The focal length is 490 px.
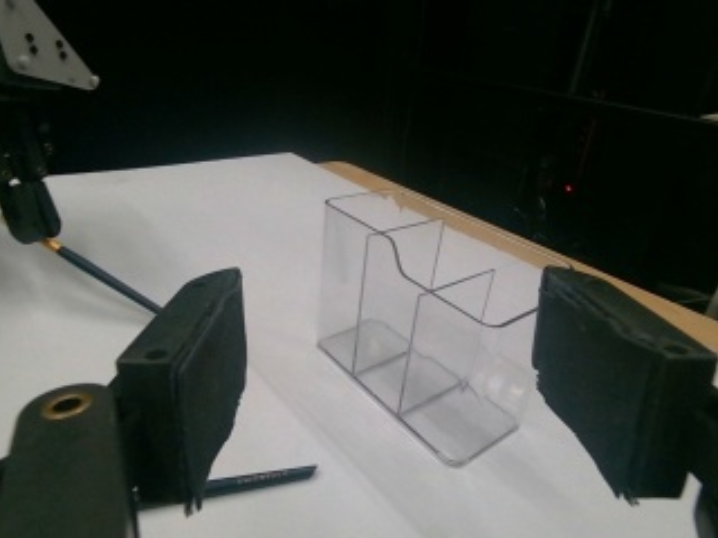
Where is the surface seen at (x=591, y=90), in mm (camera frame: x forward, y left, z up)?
(1867, -884, 681)

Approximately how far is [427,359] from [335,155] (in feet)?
4.61

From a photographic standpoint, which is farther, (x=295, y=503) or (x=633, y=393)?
(x=295, y=503)

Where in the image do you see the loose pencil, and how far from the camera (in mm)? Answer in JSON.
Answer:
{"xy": [261, 478], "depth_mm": 224}

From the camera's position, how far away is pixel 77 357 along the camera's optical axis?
0.29 metres

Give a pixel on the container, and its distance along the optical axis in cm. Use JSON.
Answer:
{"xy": [413, 326], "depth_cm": 24.2}

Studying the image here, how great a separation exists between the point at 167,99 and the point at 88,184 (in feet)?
2.33

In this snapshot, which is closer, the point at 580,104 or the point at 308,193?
the point at 308,193

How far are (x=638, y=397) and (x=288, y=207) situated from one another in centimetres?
50.2

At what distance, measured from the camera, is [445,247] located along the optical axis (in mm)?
294

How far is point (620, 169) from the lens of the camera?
5.894 feet

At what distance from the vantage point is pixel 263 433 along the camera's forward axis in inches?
10.04

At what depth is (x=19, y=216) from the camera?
323mm

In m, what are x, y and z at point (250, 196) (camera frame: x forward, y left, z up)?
(0.572, 0.128, 0.086)

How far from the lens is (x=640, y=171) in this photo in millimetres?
1668

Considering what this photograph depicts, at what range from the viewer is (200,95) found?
1218 millimetres

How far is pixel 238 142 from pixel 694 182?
1.61m

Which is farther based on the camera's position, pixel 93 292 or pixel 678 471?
pixel 93 292

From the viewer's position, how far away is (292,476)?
229 mm
